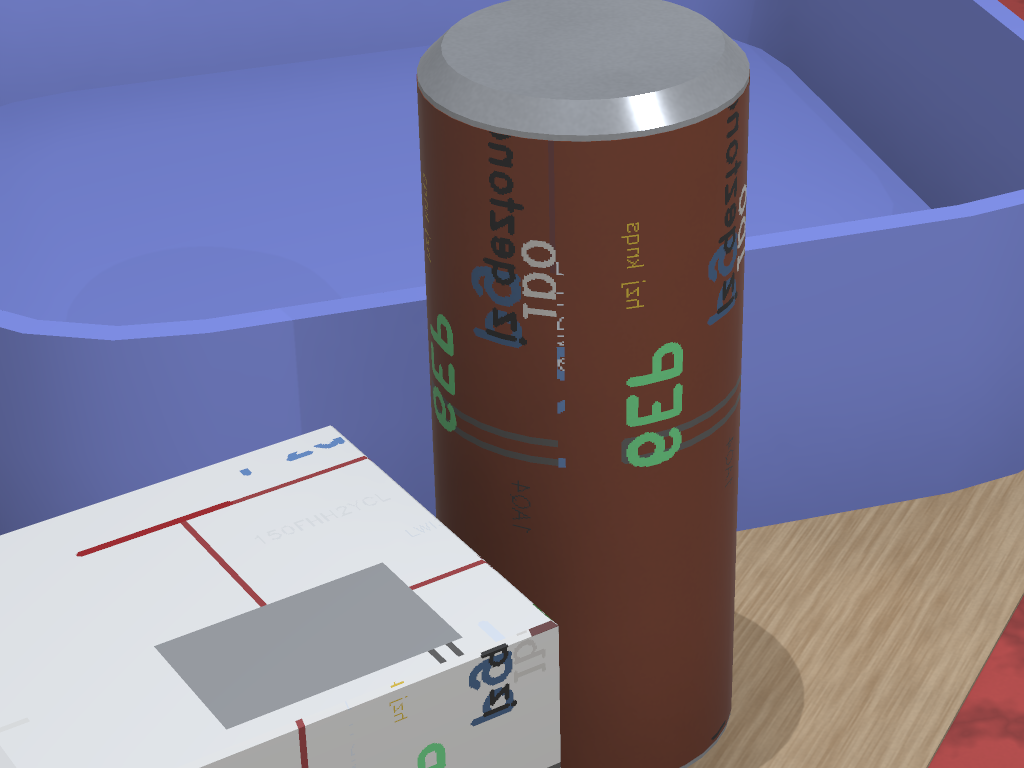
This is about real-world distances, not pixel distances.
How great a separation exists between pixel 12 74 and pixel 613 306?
1.189ft

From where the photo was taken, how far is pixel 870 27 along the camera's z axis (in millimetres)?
648

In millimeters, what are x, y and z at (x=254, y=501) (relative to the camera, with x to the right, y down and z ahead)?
(-40, 18, 384)

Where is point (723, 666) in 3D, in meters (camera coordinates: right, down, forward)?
(0.038, 0.050, 0.434)

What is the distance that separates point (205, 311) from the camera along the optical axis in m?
0.589

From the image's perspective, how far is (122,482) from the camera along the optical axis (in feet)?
1.522

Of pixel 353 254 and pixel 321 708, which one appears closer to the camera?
pixel 321 708

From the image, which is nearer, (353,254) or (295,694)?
(295,694)

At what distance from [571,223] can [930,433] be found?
0.524 feet

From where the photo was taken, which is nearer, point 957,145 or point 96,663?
point 96,663

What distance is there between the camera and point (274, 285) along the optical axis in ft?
1.967

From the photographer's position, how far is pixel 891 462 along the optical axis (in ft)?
1.670

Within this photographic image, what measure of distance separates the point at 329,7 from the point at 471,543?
13.25 inches

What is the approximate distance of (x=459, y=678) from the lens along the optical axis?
0.348 meters

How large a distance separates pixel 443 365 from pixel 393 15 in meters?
0.339

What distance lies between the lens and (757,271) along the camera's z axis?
0.477 metres

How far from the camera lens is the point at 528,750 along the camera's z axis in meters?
0.362

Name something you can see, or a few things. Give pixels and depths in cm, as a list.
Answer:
- can [594, 346]: 38.4 cm
